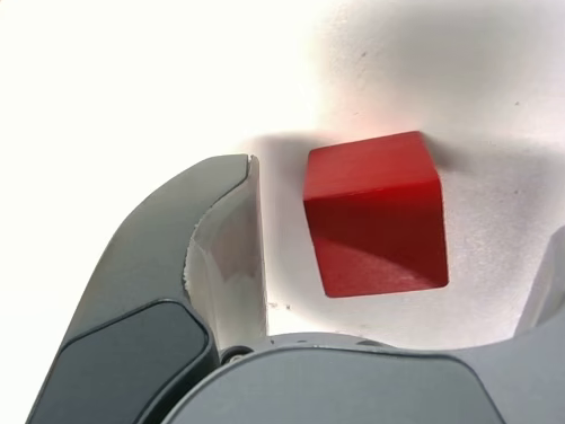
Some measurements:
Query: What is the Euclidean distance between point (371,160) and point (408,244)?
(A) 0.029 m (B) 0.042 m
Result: (A)
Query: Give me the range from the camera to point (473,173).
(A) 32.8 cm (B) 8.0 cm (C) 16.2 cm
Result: (C)
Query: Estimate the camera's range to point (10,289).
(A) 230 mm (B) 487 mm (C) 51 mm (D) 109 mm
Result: (A)
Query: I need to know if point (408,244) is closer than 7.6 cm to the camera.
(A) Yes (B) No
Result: (B)
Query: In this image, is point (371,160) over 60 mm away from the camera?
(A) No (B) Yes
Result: (B)
